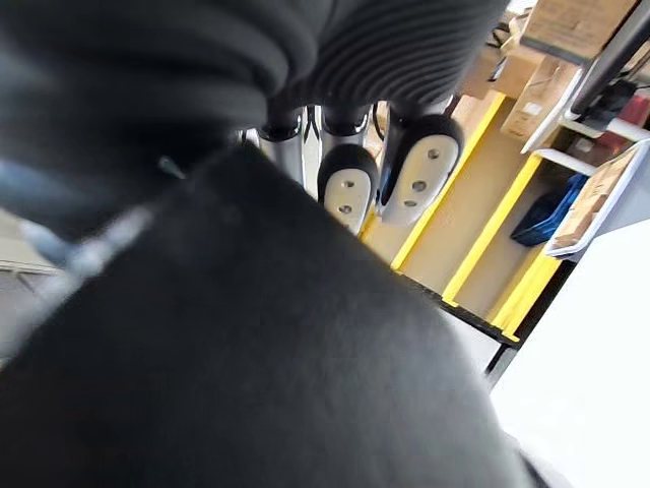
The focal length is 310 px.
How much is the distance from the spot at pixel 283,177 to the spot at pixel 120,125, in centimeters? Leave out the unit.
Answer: 2.8
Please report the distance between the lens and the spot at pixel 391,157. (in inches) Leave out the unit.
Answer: 4.2
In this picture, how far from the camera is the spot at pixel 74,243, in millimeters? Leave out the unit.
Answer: 64
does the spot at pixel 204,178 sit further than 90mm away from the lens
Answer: no
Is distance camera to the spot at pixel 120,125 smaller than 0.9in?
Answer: no
